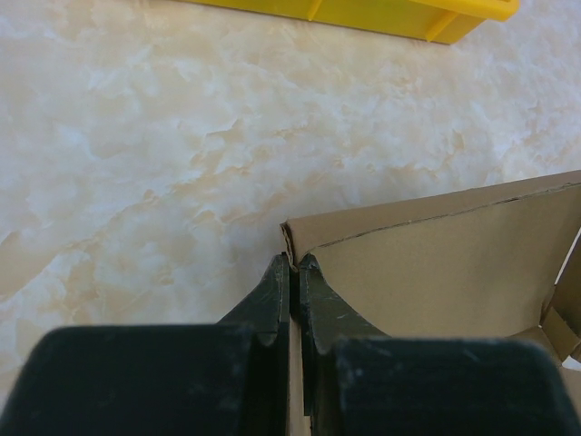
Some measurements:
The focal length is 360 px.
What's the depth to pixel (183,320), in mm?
207 millimetres
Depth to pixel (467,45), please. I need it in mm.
370 millimetres
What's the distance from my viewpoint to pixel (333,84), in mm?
290 millimetres
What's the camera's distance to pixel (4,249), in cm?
18.2 centimetres
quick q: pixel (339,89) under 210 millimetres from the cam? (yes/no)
no
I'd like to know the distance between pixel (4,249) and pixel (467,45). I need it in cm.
43.1 centimetres
